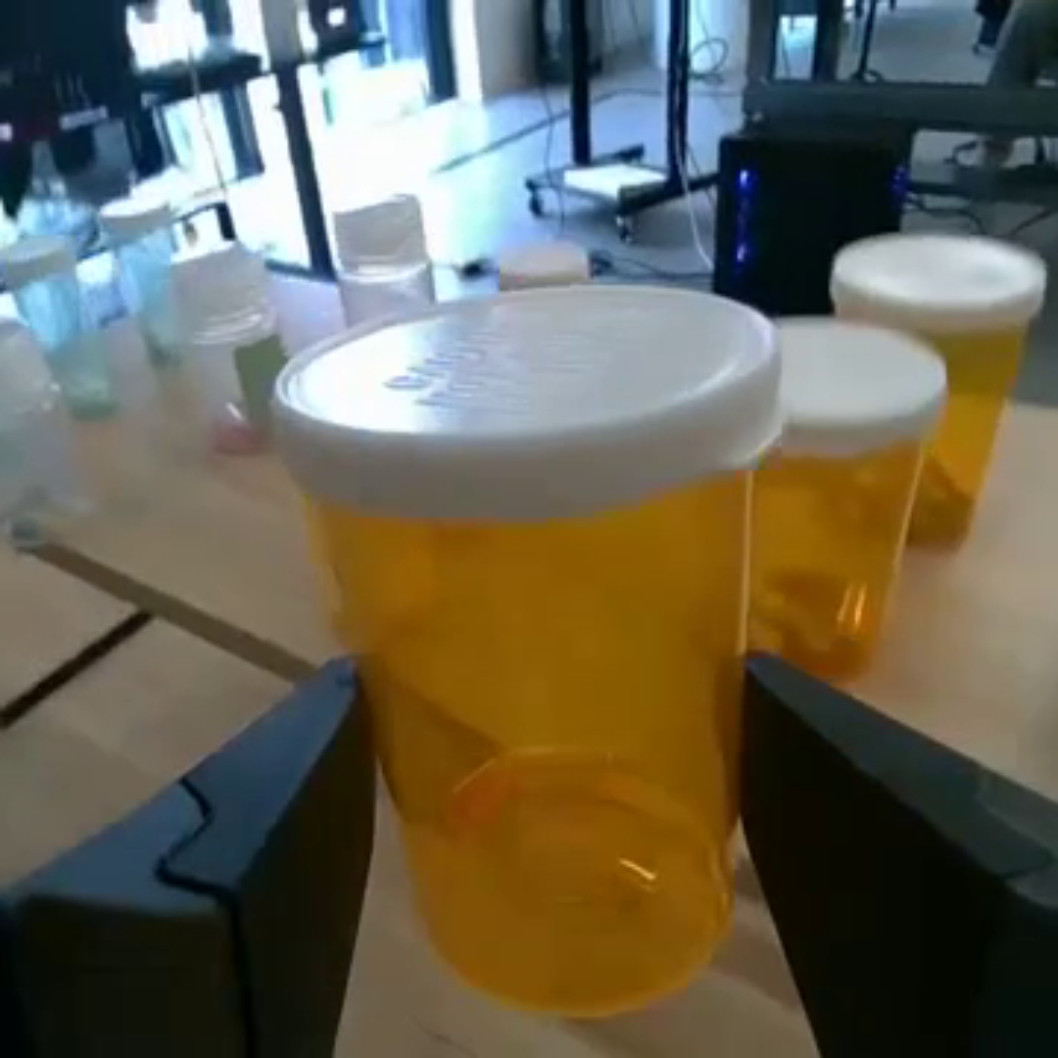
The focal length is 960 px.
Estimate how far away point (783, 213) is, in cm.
257.5
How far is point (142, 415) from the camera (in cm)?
34.5
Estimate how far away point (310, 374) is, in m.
0.090
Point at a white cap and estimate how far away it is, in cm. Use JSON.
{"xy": [527, 407], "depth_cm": 7.8}
